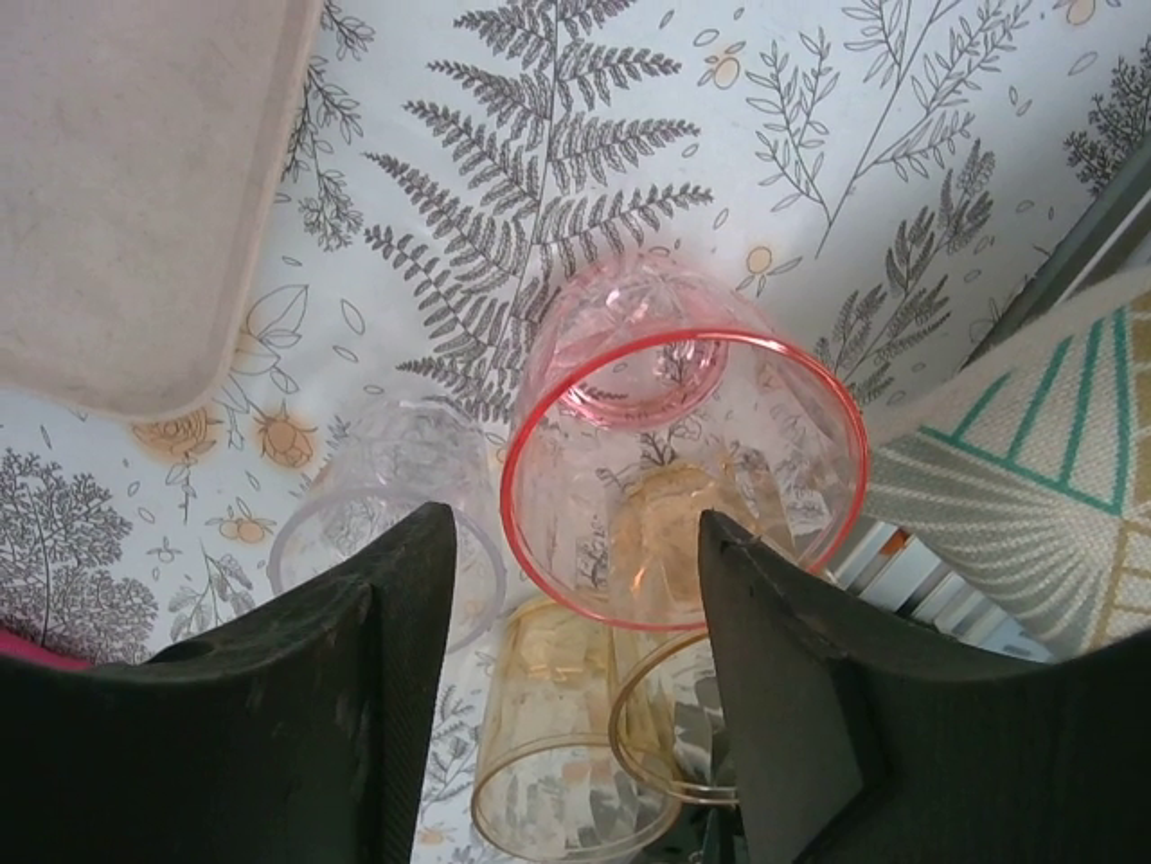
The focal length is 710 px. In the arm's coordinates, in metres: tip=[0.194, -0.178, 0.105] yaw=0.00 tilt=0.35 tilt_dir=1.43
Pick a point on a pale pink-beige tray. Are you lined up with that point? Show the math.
Pale pink-beige tray: at (150, 108)
Spot straight below the gripper: (562, 340)
Gap right in the image ~ -0.113 m
Gap up in the image ~ 0.074 m
Image right, in the arm's axes = (cos(yaw), sin(yaw)) = (cos(0.00), sin(0.00)) = (1.000, 0.000)
Image up, in the arm's axes = (-sin(yaw), cos(yaw)) = (0.000, 1.000)
Move = gap right * image right + gap up * image up = -0.113 * (1.000, 0.000) + 0.074 * (0.000, 1.000) = (-0.113, 0.074) m
Target = tip + move = (0.194, -0.178) + (-0.113, 0.074) = (0.081, -0.104) m
Distance to move = sqrt((-0.113)**2 + 0.074**2) = 0.135 m
Lined up (within 0.02 m)? 0.135 >= 0.02, so no
